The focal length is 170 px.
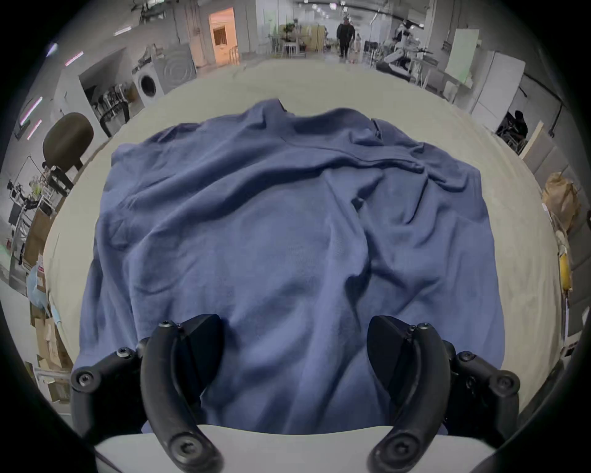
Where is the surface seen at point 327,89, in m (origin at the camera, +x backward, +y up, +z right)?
(-0.253, 0.283, 0.061)

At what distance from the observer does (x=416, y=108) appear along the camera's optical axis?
25.5 centimetres

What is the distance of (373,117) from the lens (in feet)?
0.646

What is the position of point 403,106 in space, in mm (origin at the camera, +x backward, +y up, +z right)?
(-246, 266, 217)

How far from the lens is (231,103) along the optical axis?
222 mm

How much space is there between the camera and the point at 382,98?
0.255m

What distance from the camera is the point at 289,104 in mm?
208

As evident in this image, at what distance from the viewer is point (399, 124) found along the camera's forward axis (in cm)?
19.5

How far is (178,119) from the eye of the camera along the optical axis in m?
0.214

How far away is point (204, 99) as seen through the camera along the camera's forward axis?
0.829 feet

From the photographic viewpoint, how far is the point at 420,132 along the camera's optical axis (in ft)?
0.629
